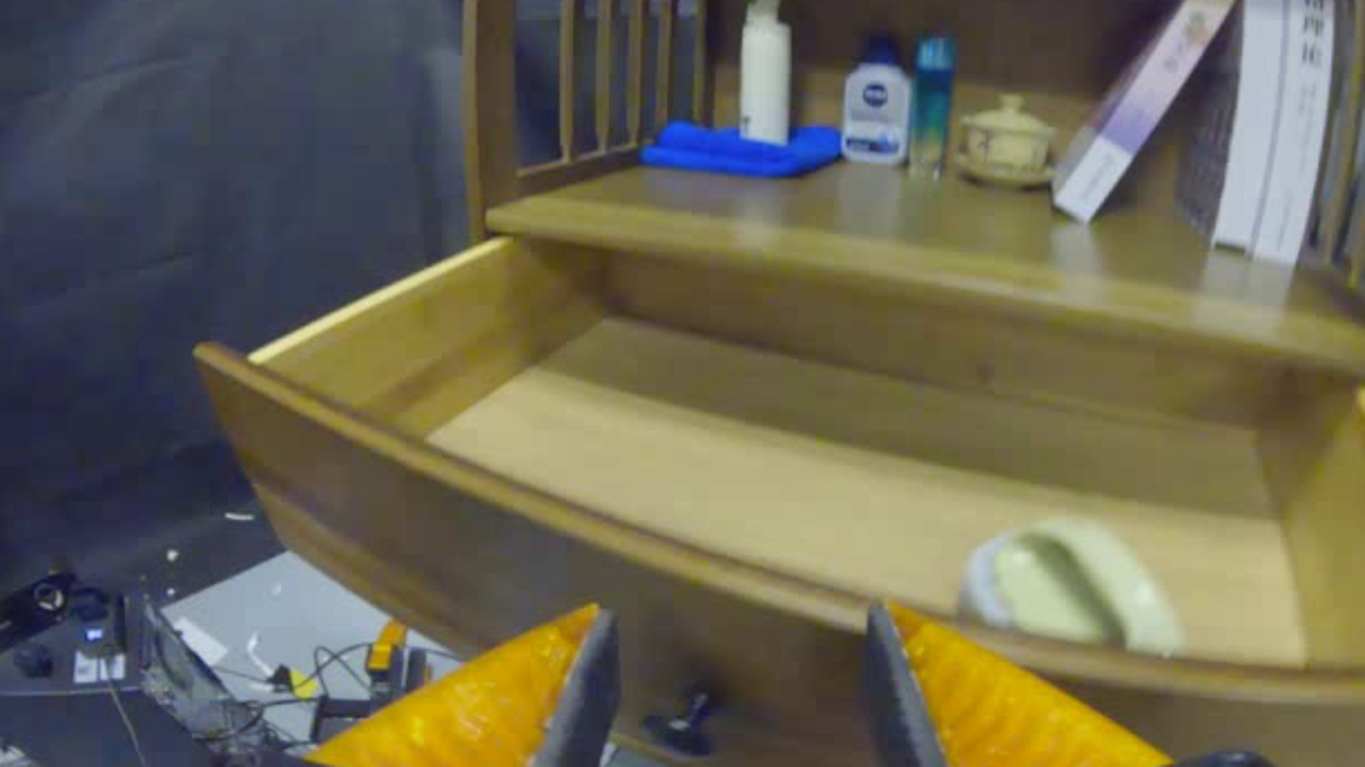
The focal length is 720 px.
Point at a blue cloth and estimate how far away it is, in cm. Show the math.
Position in the image: (739, 152)
Edges: (645, 148), (839, 154)
Apparent span = √((839 − 645)² + (154 − 148)²) = 194 px
True span ≈ 16.9 cm
Distance from the camera = focal length × true span / apparent span = 720 × 16.9 / 194 = 62.7 cm
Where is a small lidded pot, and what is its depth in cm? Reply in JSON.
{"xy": [1007, 141], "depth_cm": 54.3}
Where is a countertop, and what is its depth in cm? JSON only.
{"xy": [969, 246], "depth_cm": 40.4}
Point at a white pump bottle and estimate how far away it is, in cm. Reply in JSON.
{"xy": [768, 59], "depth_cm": 58.3}
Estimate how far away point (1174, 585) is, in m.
0.29
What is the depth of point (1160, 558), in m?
0.31
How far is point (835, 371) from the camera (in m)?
0.48
